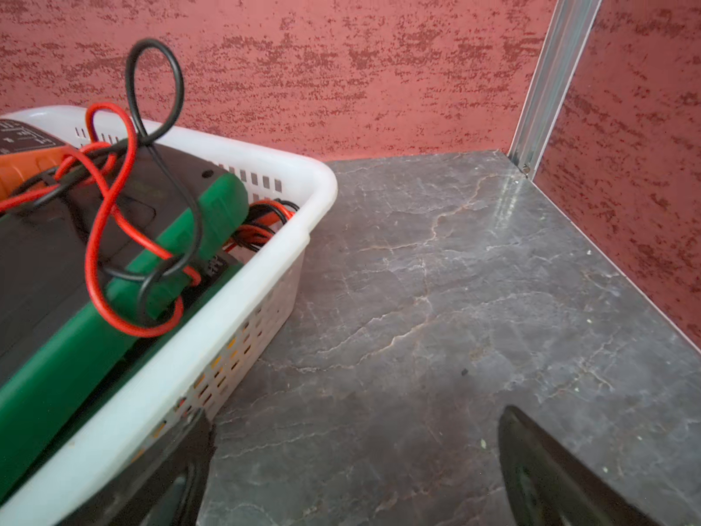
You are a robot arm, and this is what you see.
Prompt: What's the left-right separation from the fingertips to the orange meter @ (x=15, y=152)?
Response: left 19.3 centimeters

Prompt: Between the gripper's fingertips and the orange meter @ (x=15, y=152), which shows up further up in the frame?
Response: the orange meter @ (x=15, y=152)

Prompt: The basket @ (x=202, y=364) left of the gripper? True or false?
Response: true

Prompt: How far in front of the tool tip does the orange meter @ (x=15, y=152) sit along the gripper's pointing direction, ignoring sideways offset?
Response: about 11.1 centimeters

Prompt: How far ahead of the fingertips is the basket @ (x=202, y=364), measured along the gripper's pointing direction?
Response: about 1.0 centimeters

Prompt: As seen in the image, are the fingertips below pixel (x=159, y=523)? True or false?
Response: false

